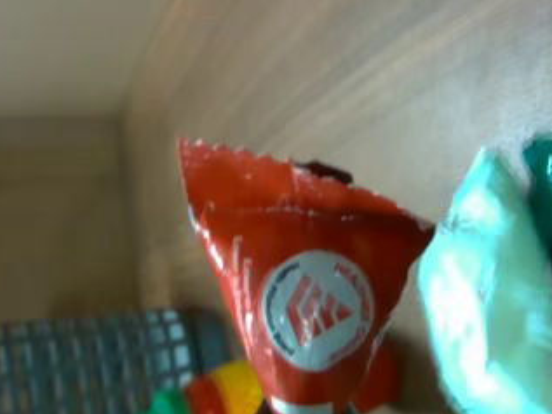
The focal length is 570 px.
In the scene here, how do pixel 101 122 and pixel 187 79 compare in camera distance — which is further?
pixel 101 122

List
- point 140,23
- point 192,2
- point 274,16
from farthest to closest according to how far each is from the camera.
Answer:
point 140,23, point 192,2, point 274,16

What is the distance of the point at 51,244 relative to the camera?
1006mm

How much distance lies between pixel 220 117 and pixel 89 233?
21.10 inches

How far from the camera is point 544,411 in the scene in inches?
8.22

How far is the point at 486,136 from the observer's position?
28.3 centimetres

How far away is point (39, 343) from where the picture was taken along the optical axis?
57.3 centimetres

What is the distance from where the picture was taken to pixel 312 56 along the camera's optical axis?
0.42 meters

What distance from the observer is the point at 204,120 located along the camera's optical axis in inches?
25.20

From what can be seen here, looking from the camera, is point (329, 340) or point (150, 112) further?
point (150, 112)

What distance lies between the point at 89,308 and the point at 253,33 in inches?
26.58

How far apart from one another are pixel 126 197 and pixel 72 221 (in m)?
0.10

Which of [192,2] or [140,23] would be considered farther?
[140,23]

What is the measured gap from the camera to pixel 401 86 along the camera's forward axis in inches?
13.29

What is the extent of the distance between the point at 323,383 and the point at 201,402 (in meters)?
0.27

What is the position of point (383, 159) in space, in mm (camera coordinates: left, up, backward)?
(-70, 31, -360)

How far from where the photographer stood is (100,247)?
3.400ft

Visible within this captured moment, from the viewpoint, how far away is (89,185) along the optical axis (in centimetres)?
104.9

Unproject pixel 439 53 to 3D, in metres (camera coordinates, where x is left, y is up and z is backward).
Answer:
(-0.091, 0.085, -0.307)

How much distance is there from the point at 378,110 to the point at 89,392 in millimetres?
420

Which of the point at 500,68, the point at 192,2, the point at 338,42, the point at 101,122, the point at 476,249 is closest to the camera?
the point at 476,249

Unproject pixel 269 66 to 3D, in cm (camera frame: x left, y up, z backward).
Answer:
(0.5, 12.0, -48.8)

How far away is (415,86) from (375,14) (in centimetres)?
5.9
